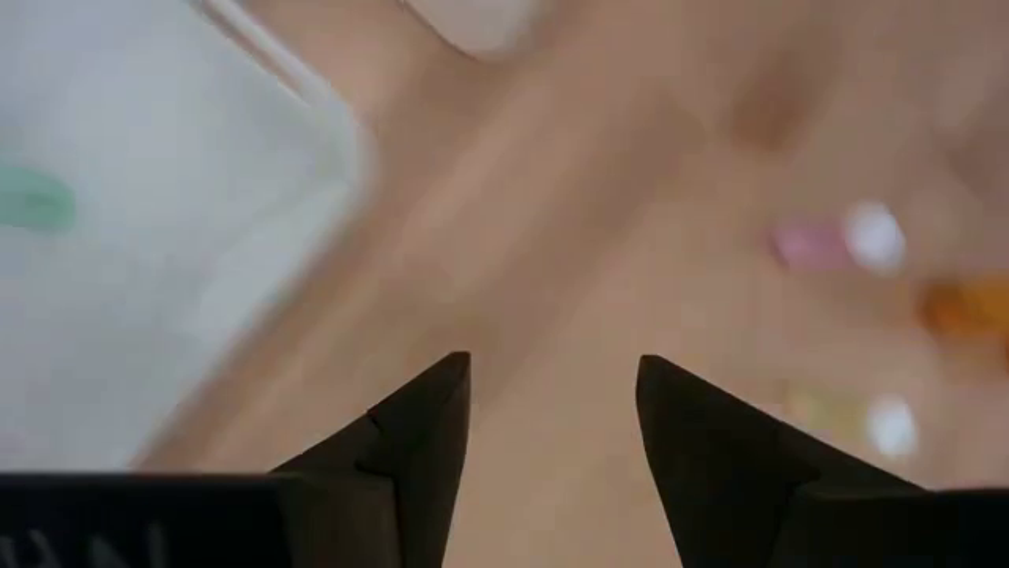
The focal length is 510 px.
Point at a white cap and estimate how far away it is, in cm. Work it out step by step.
Pixel: (874, 235)
Edge pixels: (849, 251), (899, 227)
Apparent span = √((899 − 849)² + (251 − 227)²) = 55 px
Real span ≈ 2.7 cm
Depth = focal length × real span ÷ apparent span = 510 × 2.7 ÷ 55 = 25.0 cm
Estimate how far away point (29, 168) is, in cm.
21.4
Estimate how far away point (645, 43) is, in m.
0.286
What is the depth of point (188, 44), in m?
0.228
